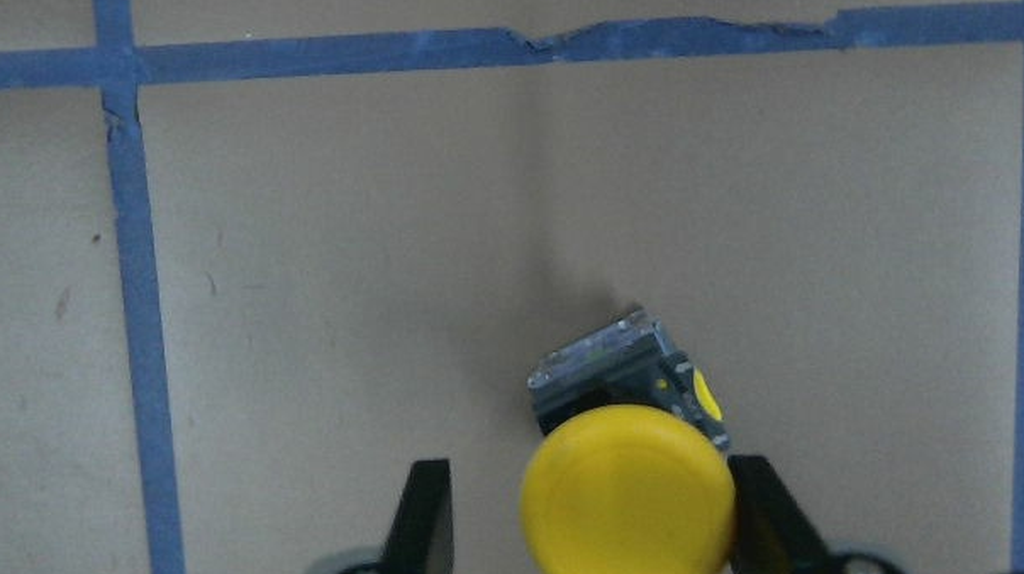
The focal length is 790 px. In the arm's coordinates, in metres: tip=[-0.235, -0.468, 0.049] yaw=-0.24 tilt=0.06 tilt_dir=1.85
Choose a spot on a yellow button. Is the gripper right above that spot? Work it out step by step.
Yellow button: pixel (628, 507)
Where the gripper would land: (587, 502)
Gap right in the image ≈ 0.007 m
Gap up in the image ≈ 0.004 m
Image right, in the arm's axes = (cos(yaw), sin(yaw)) = (cos(-0.24), sin(-0.24)) = (0.971, -0.238)
Image up, in the arm's axes = (-sin(yaw), cos(yaw)) = (0.238, 0.971)
Move = gap right · image right + gap up · image up = 0.007 · (0.971, -0.238) + 0.004 · (0.238, 0.971) = (0.008, 0.002) m
New position = tip + move = (-0.235, -0.468) + (0.008, 0.002) = (-0.227, -0.466) m
Distance to move = √(0.008² + 0.002²) = 0.008 m
Lined up (within 0.02 m)? 0.008 < 0.02, so yes
